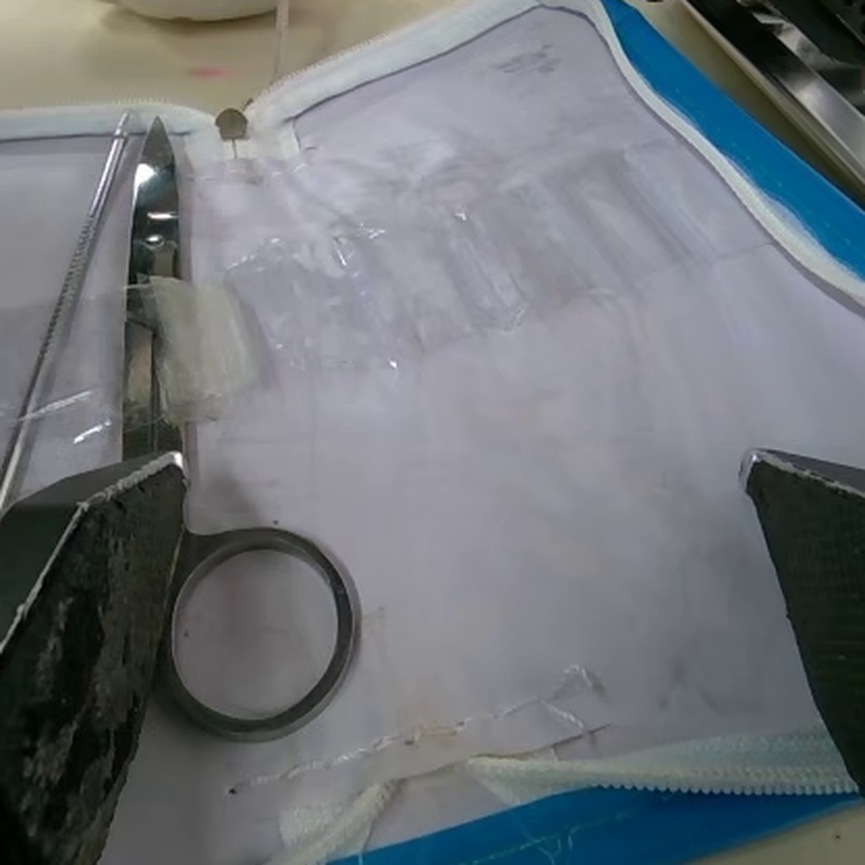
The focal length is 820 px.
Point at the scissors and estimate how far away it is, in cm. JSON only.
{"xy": [154, 229], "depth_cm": 13.9}
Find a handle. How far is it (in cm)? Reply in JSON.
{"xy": [206, 552], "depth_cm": 10.1}
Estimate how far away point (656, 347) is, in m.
0.116
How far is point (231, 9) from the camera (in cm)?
20.8
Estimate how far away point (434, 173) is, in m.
0.147
